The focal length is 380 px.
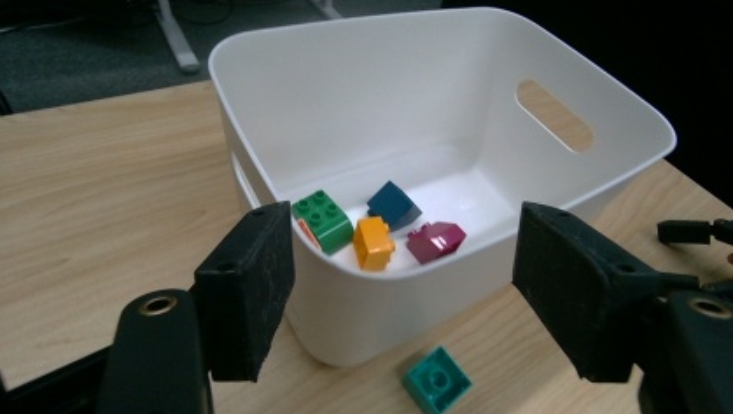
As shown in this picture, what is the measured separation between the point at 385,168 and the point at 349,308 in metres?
0.225

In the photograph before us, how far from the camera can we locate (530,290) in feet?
0.308

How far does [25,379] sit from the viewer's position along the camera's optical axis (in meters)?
0.223

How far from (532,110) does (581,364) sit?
19.17 inches

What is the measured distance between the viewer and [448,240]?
11.61 inches

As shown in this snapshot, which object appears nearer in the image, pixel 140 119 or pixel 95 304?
pixel 95 304

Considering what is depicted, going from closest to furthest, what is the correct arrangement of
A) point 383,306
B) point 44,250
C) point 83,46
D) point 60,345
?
point 383,306
point 60,345
point 44,250
point 83,46

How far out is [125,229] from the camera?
0.964 ft

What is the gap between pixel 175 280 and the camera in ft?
0.906

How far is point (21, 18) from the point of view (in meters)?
1.400

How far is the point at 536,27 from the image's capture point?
11.95 inches

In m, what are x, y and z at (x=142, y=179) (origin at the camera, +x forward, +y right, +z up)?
(0.325, -0.194, 0.024)

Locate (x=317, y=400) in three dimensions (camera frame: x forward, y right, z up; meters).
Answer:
(0.244, -0.032, -0.126)

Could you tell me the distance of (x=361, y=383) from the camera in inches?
10.04

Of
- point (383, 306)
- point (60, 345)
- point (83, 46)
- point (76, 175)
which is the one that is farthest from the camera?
point (83, 46)

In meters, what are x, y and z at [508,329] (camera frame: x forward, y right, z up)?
(0.299, 0.112, -0.097)

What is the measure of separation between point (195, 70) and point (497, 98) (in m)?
1.370

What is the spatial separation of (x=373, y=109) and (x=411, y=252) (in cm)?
12.7

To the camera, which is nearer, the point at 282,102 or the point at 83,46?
the point at 282,102

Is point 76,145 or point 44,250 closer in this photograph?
point 44,250

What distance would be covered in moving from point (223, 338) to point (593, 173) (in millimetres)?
309

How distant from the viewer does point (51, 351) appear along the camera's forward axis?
0.767 ft

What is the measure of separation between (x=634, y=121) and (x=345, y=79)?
0.208 meters
